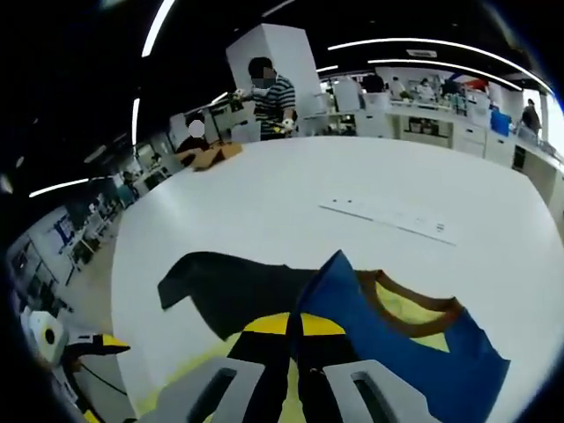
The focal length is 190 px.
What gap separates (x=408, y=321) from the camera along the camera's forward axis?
167 millimetres

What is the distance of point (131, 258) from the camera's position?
1.493 feet

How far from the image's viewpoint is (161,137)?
12.113 ft

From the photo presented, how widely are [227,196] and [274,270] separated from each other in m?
0.386

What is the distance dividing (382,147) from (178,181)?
1.203 metres

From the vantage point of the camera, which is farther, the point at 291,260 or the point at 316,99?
the point at 316,99

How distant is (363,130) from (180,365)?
2411 millimetres

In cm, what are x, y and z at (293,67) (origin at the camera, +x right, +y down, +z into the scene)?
(3.4, -246.5, 210.9)

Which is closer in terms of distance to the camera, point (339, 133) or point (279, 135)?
point (279, 135)

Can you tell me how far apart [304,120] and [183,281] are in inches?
105.14

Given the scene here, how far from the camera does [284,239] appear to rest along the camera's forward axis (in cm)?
34.9

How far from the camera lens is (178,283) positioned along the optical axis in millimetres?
311

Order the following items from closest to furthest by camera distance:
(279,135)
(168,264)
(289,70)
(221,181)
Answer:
(168,264), (221,181), (279,135), (289,70)

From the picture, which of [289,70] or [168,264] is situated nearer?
[168,264]

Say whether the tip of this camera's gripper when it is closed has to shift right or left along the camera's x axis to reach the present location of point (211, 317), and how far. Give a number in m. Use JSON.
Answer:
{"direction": "left", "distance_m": 0.130}

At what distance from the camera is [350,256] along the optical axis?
10.91 inches

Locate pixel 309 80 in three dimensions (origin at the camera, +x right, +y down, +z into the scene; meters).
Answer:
(0.297, -2.402, 2.371)

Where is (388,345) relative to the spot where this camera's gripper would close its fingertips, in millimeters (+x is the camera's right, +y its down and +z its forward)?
(83, 60, 11)

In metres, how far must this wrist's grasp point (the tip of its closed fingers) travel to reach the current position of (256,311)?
0.134

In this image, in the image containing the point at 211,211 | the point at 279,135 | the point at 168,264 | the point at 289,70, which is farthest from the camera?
the point at 289,70

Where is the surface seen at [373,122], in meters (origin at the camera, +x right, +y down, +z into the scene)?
(0.938, -1.196, 1.765)

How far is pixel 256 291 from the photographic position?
10.34 inches

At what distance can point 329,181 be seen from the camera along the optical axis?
1.593 ft

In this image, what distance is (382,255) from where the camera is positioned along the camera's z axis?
261 mm

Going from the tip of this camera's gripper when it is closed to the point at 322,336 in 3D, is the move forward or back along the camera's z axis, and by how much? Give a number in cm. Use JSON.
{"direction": "back", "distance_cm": 4.9}

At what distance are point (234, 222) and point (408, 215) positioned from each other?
0.386m

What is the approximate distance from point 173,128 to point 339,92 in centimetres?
443.1
